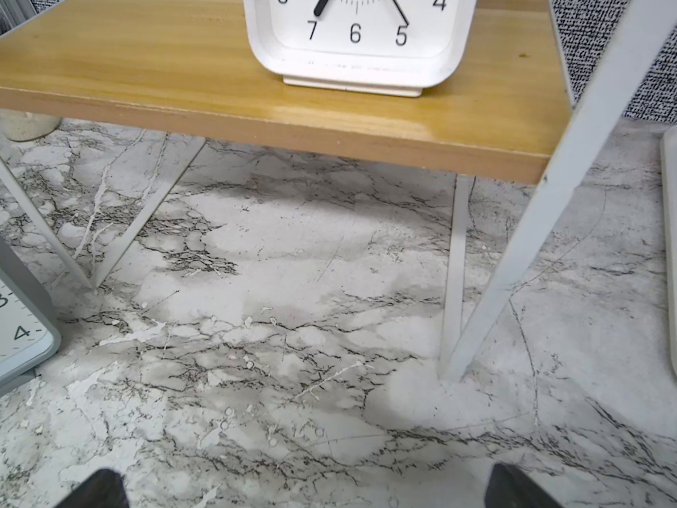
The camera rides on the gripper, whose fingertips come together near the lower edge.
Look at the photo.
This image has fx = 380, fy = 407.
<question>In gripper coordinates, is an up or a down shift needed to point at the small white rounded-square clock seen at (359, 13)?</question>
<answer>To aim directly at the small white rounded-square clock seen at (359, 13), the end effector must shift, in its own frame, up.</answer>
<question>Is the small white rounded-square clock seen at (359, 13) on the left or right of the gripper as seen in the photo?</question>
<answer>It's right for the small white rounded-square clock seen at (359, 13).</answer>
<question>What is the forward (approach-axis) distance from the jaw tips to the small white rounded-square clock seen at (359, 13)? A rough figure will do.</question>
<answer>Estimated 4 in.</answer>
